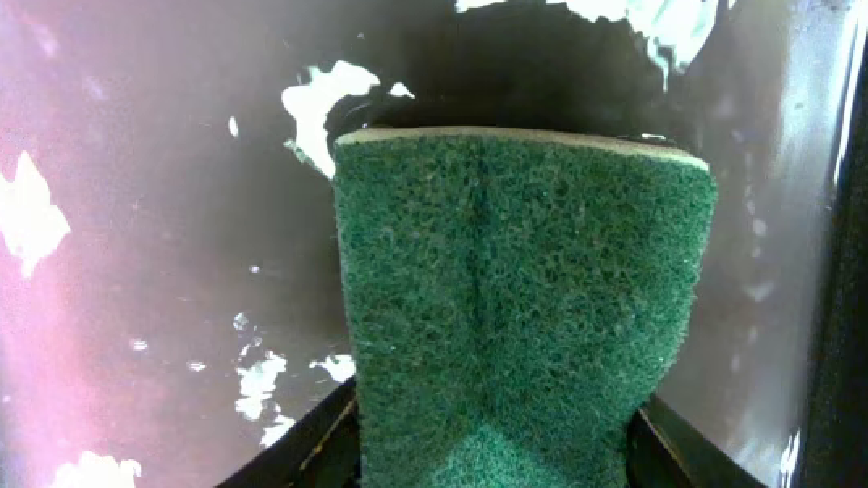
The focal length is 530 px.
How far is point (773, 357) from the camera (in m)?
0.111
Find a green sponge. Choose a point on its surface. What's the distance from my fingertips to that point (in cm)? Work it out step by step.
Where the fingertips would meet: at (490, 401), depth ≈ 9.5 cm
Green sponge: at (522, 235), depth ≈ 7.3 cm
Ahead = object depth − fingertip depth = 7.3 − 9.5 = -2.2 cm
Right of the fingertips ≈ 0.5 cm
Down from the fingertips ≈ -3.1 cm
Straight-line distance = √(ahead² + right² + down²) = √((-2.2)² + 0.5² + (-3.1)²) = 3.8 cm
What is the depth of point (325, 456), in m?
0.068
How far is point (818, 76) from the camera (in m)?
0.097
